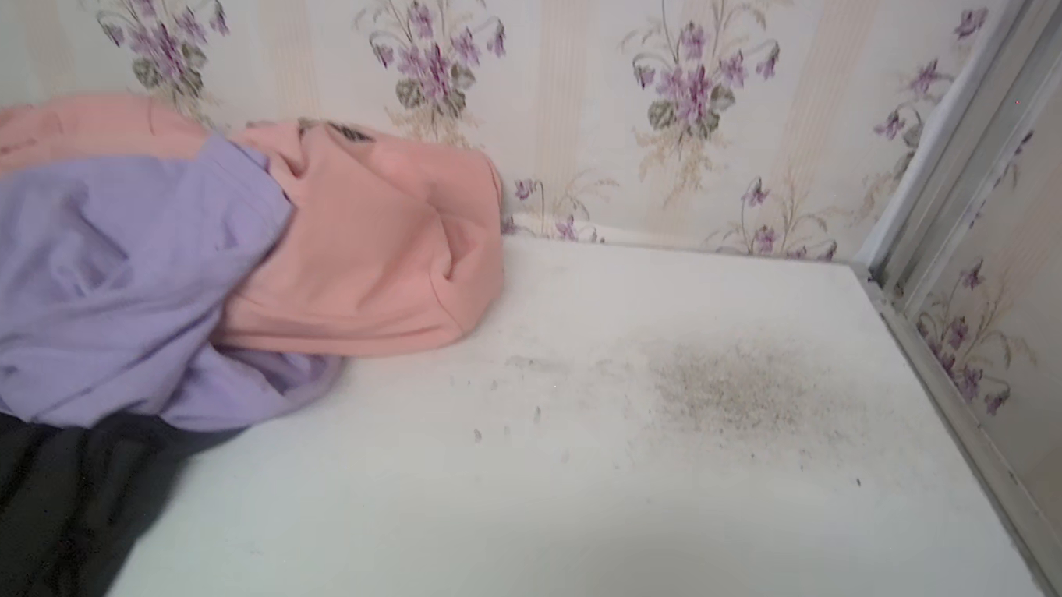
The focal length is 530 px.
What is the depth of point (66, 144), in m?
0.336
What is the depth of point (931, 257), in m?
0.464
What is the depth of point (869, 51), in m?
0.404
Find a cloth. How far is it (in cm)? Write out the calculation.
Pixel: (54, 287)
Edges: (86, 159), (96, 421)
Size in pixels = √((96 − 86)² + (421 − 159)²) = 262 px
Real size ≈ 14.8 cm
Distance = focal length × real size / size in pixels = 530 × 14.8 / 262 = 29.9 cm
